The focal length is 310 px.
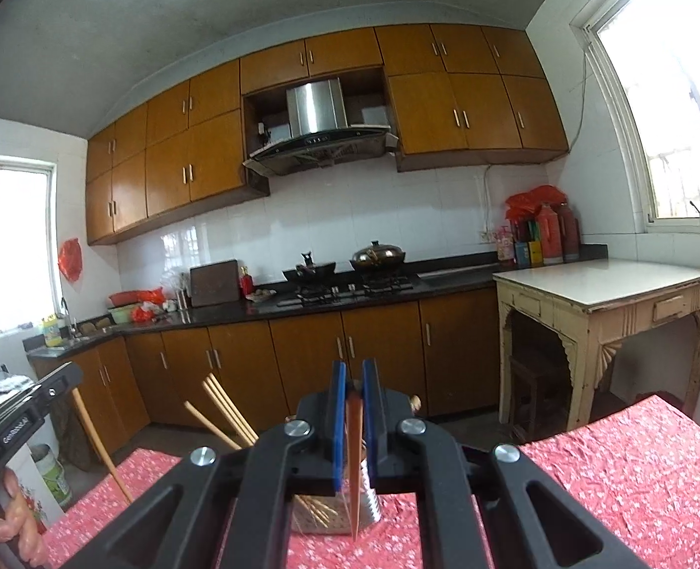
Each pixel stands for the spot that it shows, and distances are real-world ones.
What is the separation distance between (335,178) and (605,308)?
1726 mm

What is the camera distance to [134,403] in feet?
5.132

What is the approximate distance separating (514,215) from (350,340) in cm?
130.5

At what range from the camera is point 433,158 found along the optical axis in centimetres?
162.8

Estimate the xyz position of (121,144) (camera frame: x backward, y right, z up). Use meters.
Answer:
(-1.672, -1.757, 1.089)

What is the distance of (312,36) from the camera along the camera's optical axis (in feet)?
4.813

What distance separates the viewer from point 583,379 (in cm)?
60.8

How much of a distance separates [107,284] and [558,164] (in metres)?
3.622

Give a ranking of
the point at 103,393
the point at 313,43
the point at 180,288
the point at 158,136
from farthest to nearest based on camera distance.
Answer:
the point at 180,288, the point at 158,136, the point at 313,43, the point at 103,393

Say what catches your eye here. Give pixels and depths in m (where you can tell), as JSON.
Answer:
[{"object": "white appliance", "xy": [27, 476]}, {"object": "perforated metal utensil holder", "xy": [340, 517], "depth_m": 0.340}, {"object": "cloth-covered table", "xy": [653, 467]}, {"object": "cream side table", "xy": [603, 288], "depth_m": 0.674}, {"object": "reddish-brown chopstick", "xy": [354, 467]}]

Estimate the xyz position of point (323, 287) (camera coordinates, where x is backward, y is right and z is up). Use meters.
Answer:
(-1.703, -0.148, -0.019)

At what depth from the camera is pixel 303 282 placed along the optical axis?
1668 millimetres

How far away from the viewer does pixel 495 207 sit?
1.846 meters

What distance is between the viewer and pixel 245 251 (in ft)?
6.692

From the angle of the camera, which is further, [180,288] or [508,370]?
[180,288]

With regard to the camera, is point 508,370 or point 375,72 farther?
point 375,72

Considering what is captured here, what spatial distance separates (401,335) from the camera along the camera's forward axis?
143.6 centimetres

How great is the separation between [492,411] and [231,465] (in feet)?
5.759
